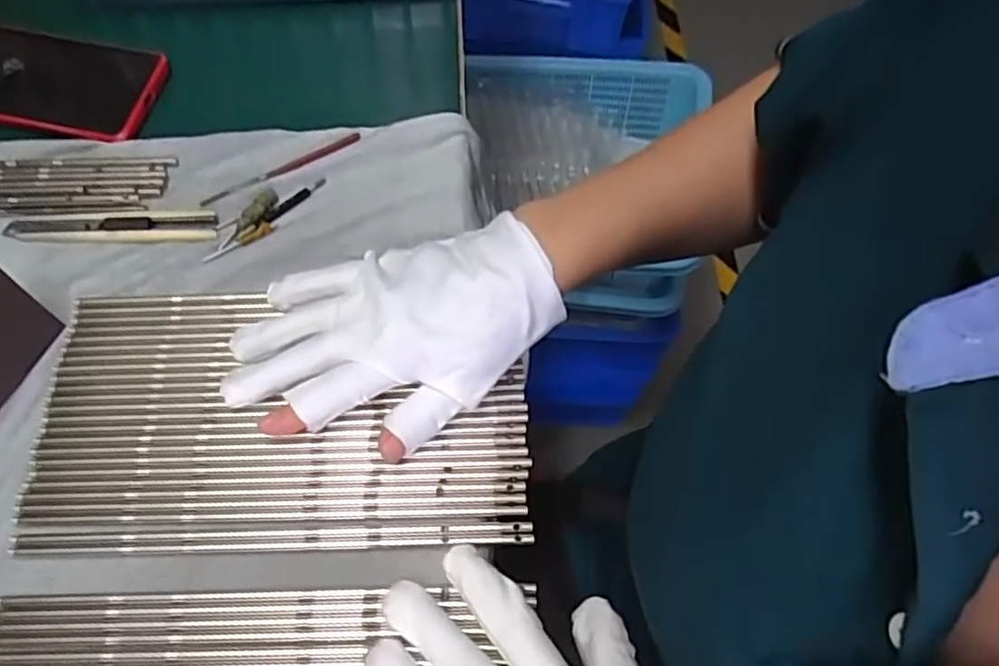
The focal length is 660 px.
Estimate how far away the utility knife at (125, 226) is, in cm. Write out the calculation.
Edges: (5, 227), (220, 227)
Real size across the line of sight ≈ 13.0 cm
Apparent size = 220 − 5 = 215 px
Distance from the camera = focal length × real size ÷ apparent size = 660 × 13.0 ÷ 215 = 39.9 cm
